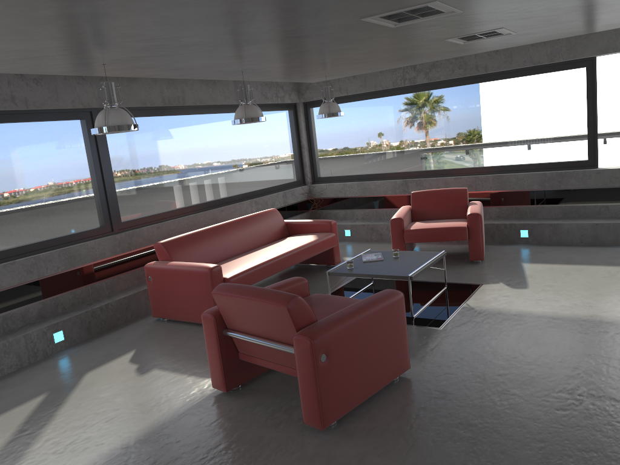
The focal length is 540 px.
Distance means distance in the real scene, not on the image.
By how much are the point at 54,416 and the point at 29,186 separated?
270 centimetres

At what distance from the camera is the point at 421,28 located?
450cm

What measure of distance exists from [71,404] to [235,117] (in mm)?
3311

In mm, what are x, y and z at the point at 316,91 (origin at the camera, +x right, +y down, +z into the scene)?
(111, -2467, 9408)

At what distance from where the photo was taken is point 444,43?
5.60 metres

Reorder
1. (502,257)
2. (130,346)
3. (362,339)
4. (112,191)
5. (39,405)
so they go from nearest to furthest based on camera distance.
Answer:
(362,339)
(39,405)
(130,346)
(112,191)
(502,257)

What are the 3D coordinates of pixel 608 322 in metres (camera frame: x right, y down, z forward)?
(2.57, 0.78, 4.63)

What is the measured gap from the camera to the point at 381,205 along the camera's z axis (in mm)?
9197

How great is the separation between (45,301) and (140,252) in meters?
1.33

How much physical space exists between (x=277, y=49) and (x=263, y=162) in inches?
170

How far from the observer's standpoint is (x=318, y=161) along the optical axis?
32.5ft

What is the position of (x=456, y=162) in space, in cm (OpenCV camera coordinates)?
(233, -111, 852)

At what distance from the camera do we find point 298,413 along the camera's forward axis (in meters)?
3.71

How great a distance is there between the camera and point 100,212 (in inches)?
251

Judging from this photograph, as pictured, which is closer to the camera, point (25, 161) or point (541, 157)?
point (25, 161)

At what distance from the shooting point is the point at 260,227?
735 centimetres

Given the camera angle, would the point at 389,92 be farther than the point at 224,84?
Yes

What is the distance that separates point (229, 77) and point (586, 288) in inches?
180

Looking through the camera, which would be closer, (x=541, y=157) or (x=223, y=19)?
(x=223, y=19)

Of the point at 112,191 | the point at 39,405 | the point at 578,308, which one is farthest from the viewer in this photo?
the point at 112,191

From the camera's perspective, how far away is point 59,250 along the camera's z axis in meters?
5.81

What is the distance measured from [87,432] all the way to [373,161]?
667 cm

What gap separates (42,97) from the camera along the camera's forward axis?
565 cm
